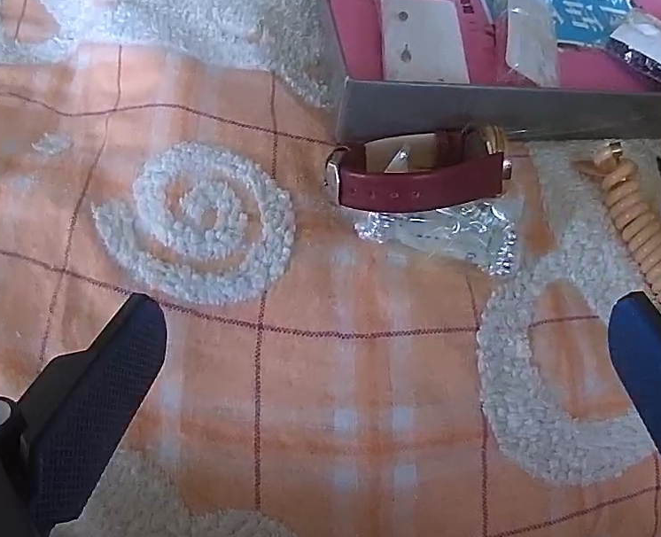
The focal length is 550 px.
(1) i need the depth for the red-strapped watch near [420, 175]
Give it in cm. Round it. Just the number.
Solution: 18
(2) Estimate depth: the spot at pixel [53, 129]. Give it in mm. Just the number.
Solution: 212
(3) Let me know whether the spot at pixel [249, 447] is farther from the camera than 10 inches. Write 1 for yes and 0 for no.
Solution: 0
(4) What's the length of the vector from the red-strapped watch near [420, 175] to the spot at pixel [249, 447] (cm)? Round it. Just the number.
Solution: 11
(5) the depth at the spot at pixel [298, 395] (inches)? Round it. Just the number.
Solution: 7
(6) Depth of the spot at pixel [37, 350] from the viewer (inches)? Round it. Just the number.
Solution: 7
